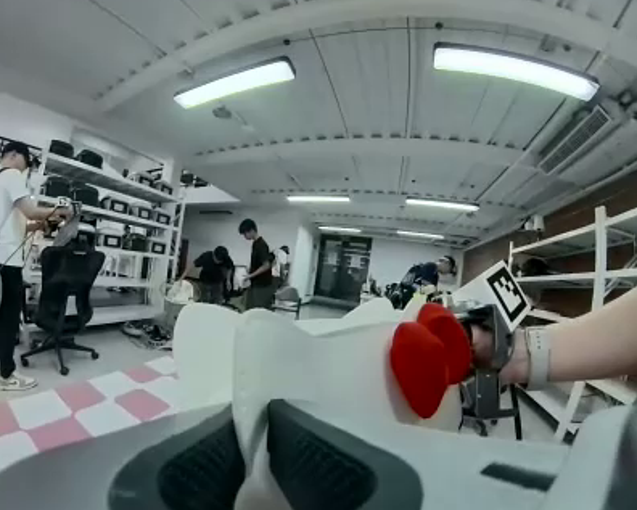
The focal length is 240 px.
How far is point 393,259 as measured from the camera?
237.87 inches

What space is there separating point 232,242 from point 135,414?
5326mm

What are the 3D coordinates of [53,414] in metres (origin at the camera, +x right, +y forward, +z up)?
(-0.355, 0.164, -0.222)

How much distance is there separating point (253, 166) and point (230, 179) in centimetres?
92.7

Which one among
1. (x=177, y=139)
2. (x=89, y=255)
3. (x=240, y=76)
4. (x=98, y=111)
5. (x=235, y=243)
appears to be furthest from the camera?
(x=235, y=243)

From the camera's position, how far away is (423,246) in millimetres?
6105

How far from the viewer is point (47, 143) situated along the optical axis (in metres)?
1.310

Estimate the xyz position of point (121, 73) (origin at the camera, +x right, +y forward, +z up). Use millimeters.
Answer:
(-1921, 1746, 2064)

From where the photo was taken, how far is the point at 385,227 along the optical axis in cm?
594.9

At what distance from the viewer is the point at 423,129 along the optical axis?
2.900m

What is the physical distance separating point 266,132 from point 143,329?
10.265 feet

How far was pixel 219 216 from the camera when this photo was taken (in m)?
5.324

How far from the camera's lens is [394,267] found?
602.6 centimetres

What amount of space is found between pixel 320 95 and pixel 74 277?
9.603ft

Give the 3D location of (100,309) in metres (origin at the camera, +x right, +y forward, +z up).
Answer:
(-2.802, 2.286, -0.674)

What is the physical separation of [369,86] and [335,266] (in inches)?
165.16

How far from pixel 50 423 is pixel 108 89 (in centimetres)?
352.1

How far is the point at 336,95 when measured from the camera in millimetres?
2479

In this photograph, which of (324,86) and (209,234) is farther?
(209,234)

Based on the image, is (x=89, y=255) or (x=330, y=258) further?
(x=330, y=258)

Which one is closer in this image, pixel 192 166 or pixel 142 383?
pixel 142 383

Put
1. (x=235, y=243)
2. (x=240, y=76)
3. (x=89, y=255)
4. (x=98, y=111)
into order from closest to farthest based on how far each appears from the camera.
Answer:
1. (x=89, y=255)
2. (x=240, y=76)
3. (x=98, y=111)
4. (x=235, y=243)

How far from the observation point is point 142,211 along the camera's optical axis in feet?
8.463
